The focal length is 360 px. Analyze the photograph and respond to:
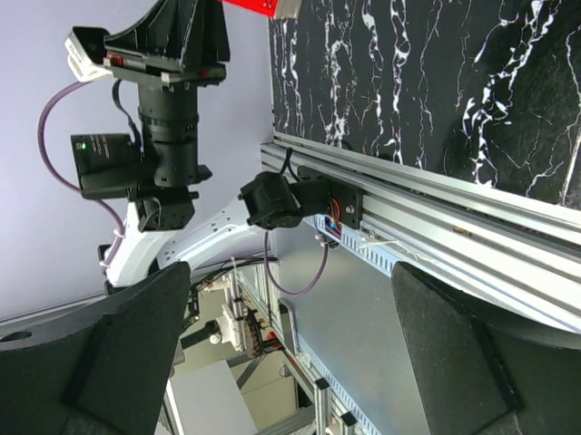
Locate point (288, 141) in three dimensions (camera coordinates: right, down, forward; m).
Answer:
(-0.012, -0.167, 0.743)

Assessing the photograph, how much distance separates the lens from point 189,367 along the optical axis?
2.801 m

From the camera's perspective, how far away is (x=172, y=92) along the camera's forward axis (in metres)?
0.327

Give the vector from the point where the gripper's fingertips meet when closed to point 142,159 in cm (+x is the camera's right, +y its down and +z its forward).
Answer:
(-15.1, -8.2, 20.9)

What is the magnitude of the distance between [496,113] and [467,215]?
11.1cm

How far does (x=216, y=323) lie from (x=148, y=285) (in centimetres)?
150.1

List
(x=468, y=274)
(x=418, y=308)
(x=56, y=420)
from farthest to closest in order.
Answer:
(x=468, y=274)
(x=418, y=308)
(x=56, y=420)

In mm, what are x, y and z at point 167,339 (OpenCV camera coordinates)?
(-44, 41, 122)

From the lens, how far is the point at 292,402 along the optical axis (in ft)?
11.570

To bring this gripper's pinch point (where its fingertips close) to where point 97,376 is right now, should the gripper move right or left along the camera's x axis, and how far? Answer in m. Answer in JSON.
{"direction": "left", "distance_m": 0.043}

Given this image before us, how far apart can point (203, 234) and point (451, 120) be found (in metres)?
0.390

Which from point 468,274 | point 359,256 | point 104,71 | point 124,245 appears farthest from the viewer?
point 359,256

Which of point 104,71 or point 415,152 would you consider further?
point 415,152

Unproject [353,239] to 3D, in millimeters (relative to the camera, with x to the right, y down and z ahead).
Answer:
(99, 30, 592)

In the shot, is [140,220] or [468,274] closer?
[468,274]

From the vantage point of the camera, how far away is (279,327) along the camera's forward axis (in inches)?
42.23

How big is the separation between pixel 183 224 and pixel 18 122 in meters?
0.451

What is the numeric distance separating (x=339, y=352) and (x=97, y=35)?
0.662 m

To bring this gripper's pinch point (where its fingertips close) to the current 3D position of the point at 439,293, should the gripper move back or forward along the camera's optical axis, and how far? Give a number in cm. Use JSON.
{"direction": "back", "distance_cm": 4.6}

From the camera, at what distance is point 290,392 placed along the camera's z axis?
347.1 centimetres

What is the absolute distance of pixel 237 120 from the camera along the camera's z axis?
82.7cm

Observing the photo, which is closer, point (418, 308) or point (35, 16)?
point (418, 308)

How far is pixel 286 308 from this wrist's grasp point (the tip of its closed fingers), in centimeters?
82.9

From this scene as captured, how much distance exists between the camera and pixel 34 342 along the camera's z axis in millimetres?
67

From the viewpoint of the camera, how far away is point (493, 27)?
0.317 m

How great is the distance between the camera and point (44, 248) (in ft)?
2.400

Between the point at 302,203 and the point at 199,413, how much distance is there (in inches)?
93.13
